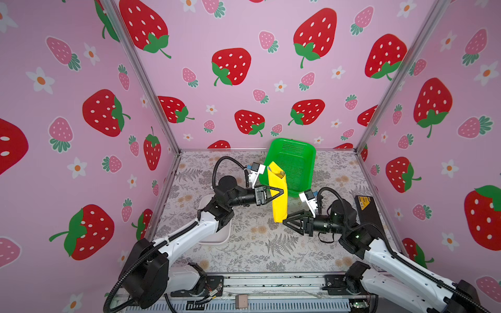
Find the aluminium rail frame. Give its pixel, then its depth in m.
(260, 292), 0.740 m
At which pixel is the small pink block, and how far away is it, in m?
(241, 301), 0.701 m
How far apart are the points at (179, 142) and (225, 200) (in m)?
0.808
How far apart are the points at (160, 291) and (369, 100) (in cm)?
120.7
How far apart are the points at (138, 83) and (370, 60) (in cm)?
107.6
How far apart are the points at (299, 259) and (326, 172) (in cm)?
53.6
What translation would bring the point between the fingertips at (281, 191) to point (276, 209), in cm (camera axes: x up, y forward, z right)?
-6.0, -0.8, -2.1
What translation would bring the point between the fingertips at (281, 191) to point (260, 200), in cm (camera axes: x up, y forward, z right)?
-2.3, -5.8, -7.7
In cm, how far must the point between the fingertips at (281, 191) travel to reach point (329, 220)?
18.1
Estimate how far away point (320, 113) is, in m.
1.077
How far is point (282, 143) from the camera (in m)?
1.189
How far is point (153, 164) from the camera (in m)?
1.012
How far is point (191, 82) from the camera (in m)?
0.942
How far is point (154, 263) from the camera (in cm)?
41.1
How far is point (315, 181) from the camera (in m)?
1.086
